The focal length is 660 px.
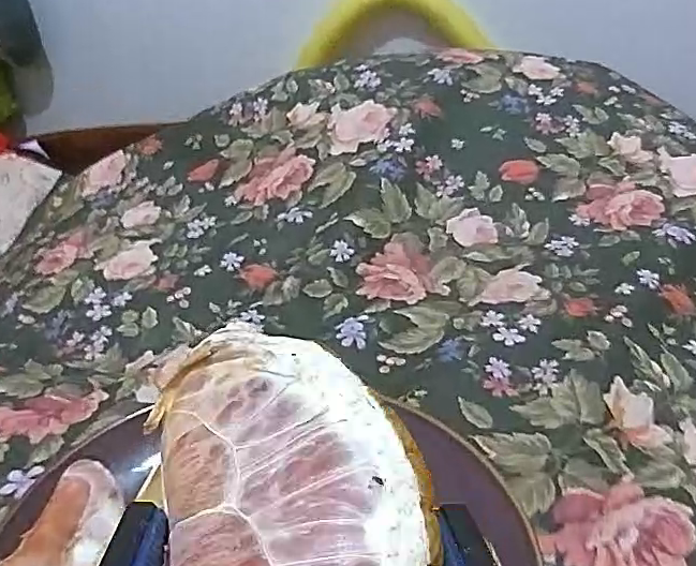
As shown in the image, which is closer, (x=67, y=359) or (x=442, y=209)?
(x=67, y=359)

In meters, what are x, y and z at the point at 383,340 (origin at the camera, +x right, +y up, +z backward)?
(0.019, -0.030, -0.349)

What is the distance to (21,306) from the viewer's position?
1.393 feet

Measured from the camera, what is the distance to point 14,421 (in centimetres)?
28.1

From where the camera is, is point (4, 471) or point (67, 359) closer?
point (4, 471)

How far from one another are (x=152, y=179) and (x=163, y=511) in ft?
1.610

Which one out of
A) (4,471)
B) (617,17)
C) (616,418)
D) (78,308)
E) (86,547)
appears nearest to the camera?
(86,547)

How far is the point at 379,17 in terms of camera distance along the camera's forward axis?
4.250 feet

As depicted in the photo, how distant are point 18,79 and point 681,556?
180.9 cm

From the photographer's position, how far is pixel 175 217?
0.495m

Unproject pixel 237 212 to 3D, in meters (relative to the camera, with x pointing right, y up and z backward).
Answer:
(-0.080, 0.052, -0.484)

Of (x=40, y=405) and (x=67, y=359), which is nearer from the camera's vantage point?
(x=40, y=405)

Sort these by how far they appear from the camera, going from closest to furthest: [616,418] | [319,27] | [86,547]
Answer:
[86,547] → [616,418] → [319,27]

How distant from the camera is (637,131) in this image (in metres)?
0.486

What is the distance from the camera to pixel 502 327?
0.329m

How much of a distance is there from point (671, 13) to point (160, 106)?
1.183 metres

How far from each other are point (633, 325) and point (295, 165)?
287mm

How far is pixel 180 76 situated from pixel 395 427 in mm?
1525

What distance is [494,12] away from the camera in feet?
4.119

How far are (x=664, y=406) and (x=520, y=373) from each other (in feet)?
0.231

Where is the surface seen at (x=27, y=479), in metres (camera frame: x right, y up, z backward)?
(-0.131, -0.078, -0.240)

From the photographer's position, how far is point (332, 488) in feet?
0.338

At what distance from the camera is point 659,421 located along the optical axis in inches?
10.59
